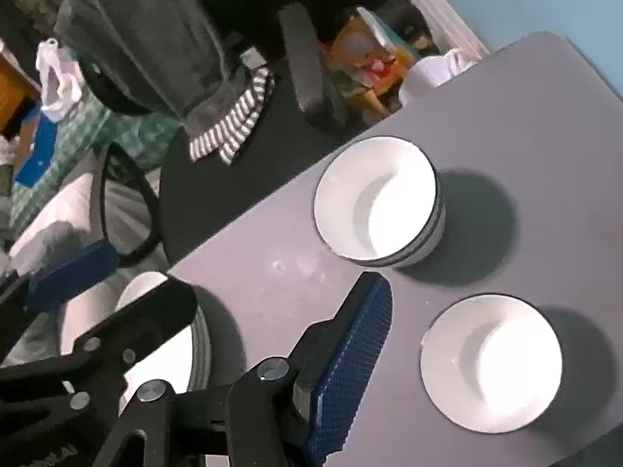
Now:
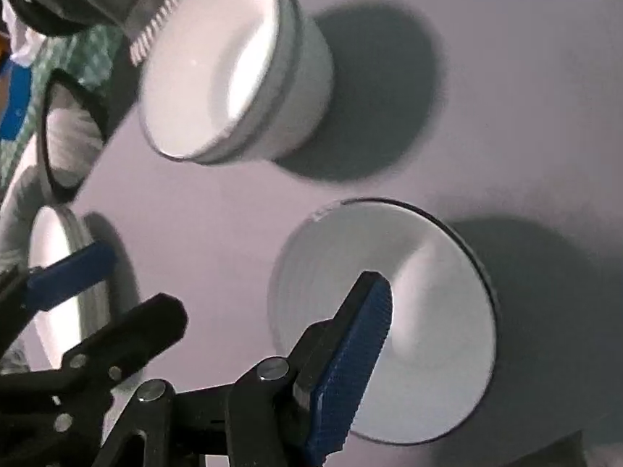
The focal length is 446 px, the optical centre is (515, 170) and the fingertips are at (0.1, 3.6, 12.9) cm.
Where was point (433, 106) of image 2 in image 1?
[511, 246]
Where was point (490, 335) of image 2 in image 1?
[559, 369]
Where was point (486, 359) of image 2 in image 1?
[552, 385]
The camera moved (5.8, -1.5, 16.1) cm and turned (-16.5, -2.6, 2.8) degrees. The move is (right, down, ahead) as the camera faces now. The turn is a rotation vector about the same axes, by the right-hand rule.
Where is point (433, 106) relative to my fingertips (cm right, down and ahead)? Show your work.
Same point in image 1: (511, 246)
Lens distortion: small
With the camera's turn undone = (511, 246) rotated by (16.5, 2.6, -2.8) degrees = (532, 116)
Disparity in x = 532 - 433 = 99 px
Pixels from centre = 532 - 515 = 17 px
Depth = (focal length * move right - pixels from centre * move ahead) / disparity = (446 * 5.8 - 17 * 16.1) / 99 = (2586.8 - 273.7) / 99 = 2313.1 / 99 = 23.4 cm
Right of the camera = (x - centre x) * depth / focal length = (433 - 515) * 23.4 / 446 = -4.3 cm
Down from the camera = (y - centre y) * depth / focal length = (106 - 170) * 23.4 / 446 = -3.4 cm
From the fingertips = (right, down, depth) - fingertips = (-4.3, -3.4, 23.4) - (0.1, 3.6, 12.9) = (-4.4, -7.0, 10.5) cm
Would closing now pinch that exact spot? no
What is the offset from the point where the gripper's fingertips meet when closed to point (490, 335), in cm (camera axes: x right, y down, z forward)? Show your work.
Same point in image 1: (559, 369)
Lens distortion: too large to triangulate
Estimated depth ≈ 16.6 cm
Right of the camera ≈ -1.0 cm
Down from the camera ≈ 6.5 cm
From the fingertips = (right, down, depth) - fingertips = (-1.0, 6.5, 16.6) - (0.1, 3.6, 12.9) = (-1.1, 2.9, 3.7) cm
Would closing now pinch that exact spot? no
